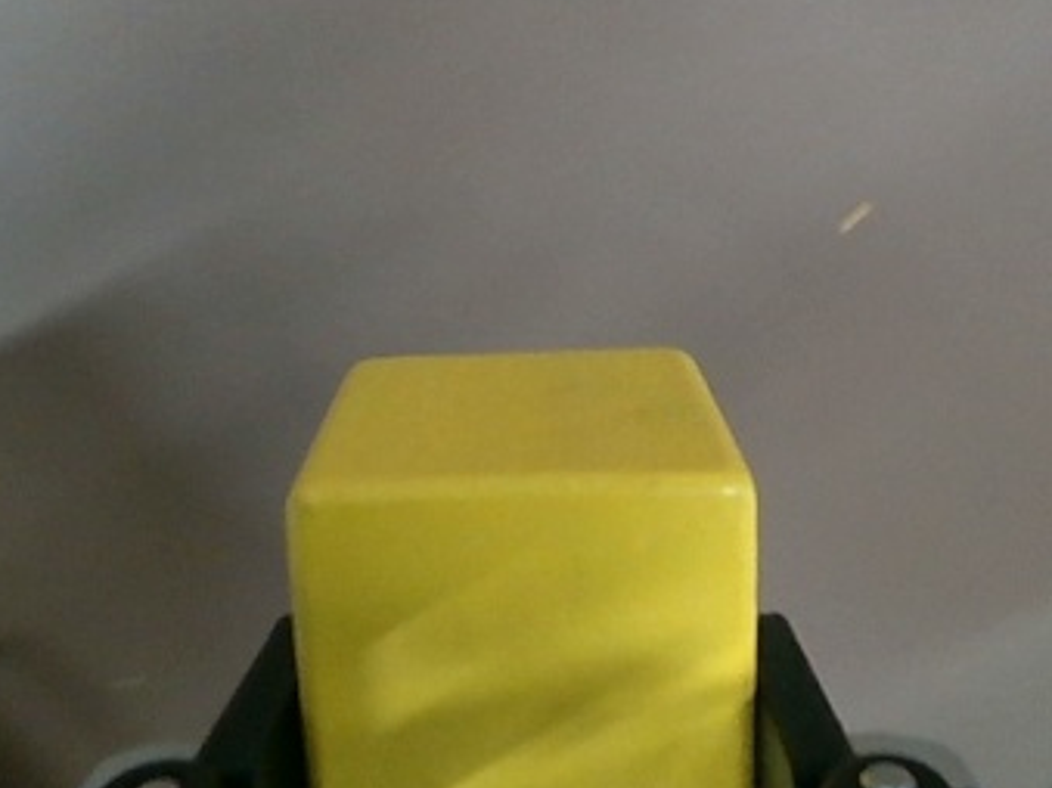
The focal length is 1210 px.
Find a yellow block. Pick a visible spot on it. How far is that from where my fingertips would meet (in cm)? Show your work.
Where the fingertips would meet: at (536, 665), depth: about 16.4 cm
Yellow block: at (522, 618), depth: about 12.1 cm
Forward = object depth - fingertip depth = 12.1 - 16.4 = -4.3 cm
Right of the fingertips: about 0.1 cm
Down from the fingertips: about -2.0 cm
Distance = sqrt(forward^2 + right^2 + down^2) = sqrt((-4.3)^2 + 0.1^2 + (-2.0)^2) = 4.7 cm
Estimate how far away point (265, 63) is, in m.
0.358
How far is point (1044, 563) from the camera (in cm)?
46.1
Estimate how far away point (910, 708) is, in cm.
48.7
